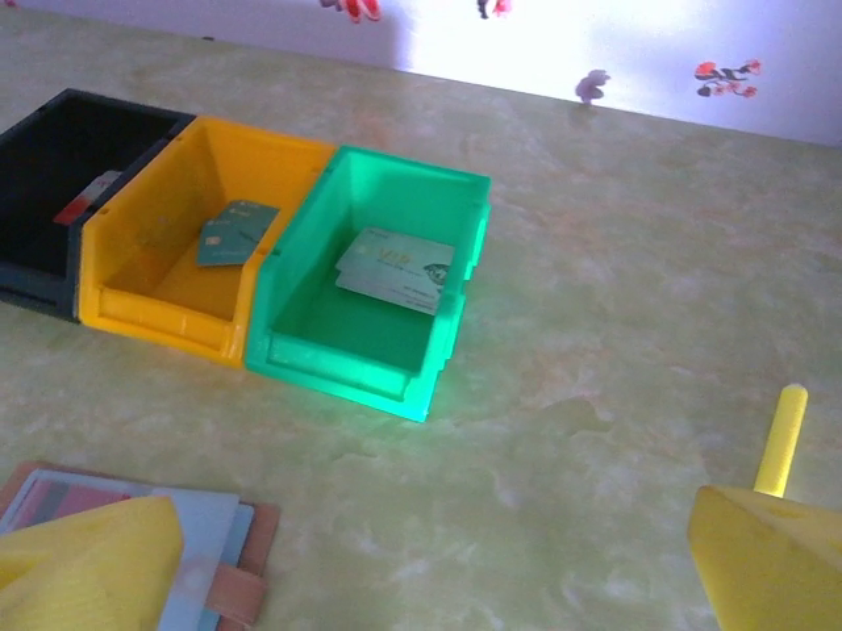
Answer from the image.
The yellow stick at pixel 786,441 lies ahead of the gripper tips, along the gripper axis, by 20.1 cm.
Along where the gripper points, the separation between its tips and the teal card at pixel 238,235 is 34.3 cm.
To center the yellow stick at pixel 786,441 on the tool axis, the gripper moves 23.7 cm right and 14.3 cm down.
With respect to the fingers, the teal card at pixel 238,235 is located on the left.
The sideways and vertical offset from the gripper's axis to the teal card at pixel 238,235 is 15.6 cm left and 4.5 cm down.
